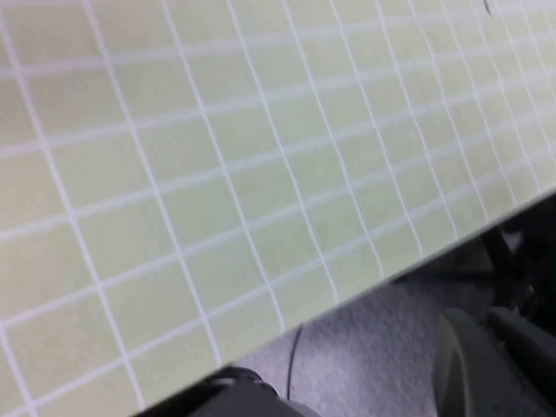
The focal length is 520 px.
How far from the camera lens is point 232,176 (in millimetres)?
333

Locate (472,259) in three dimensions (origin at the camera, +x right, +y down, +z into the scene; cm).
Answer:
(55.3, 12.3, 147.9)

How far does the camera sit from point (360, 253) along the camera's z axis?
0.377 meters

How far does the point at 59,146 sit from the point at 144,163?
0.152ft

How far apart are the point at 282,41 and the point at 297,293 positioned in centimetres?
18.2

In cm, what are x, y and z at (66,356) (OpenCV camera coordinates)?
(-10.2, 6.9, 26.0)

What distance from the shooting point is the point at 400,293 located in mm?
1316

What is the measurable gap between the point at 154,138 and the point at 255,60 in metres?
0.099

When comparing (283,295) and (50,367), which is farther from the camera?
(283,295)

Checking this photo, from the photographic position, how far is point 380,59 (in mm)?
434

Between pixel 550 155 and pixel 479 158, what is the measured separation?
0.397ft

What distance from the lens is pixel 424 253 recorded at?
0.413 m

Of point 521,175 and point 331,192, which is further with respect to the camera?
point 521,175

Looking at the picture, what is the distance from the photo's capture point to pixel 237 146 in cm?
34.0

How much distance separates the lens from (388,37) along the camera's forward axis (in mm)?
445

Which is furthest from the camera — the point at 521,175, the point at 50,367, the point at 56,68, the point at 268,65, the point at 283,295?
the point at 521,175

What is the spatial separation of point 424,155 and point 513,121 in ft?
0.484

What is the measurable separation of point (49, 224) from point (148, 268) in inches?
2.21

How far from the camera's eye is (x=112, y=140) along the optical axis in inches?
11.70

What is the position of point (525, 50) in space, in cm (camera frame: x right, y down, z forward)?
(26.8, -17.6, 56.6)

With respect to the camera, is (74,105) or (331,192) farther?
(331,192)

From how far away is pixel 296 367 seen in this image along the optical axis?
1.113m

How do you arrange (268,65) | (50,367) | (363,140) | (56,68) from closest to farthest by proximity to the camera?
1. (50,367)
2. (56,68)
3. (268,65)
4. (363,140)
